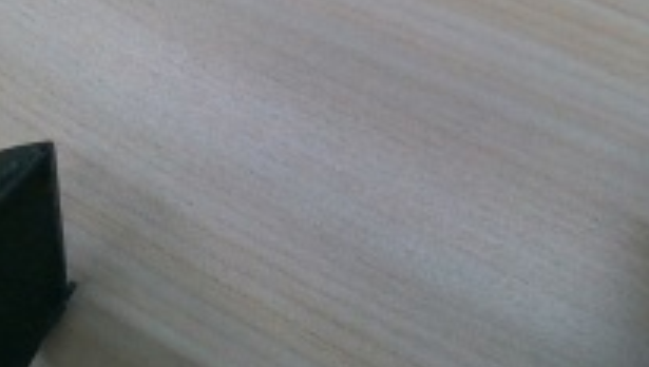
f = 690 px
<question>Give me the range from the camera to the surface at 618,52. A rough figure will do.</question>
<answer>Around 12 cm.</answer>
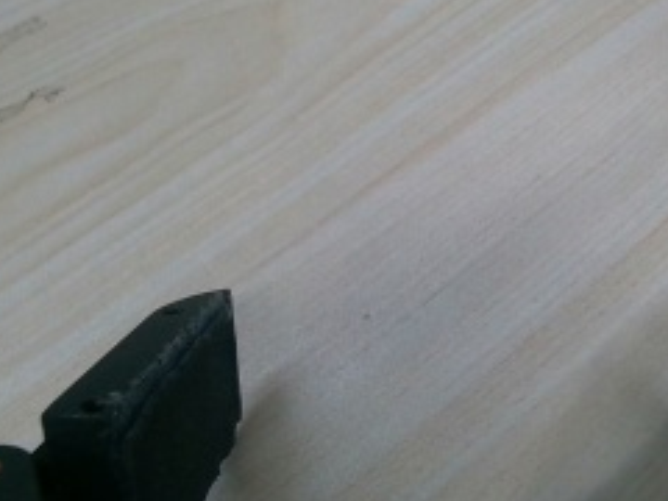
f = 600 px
<question>Give me the range from the camera to the surface at 1,98. A rough figure will do.</question>
<answer>Around 16 cm.</answer>
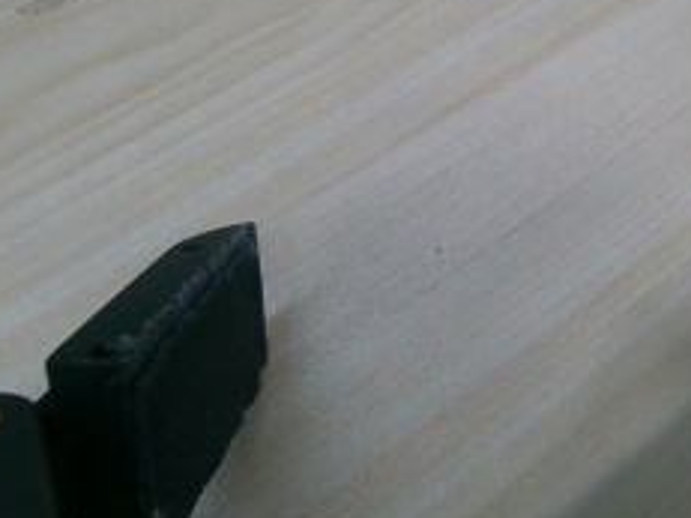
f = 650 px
<question>Give me the range from the camera to the surface at 563,375. A rough figure will do.</question>
<answer>Around 10 cm.</answer>
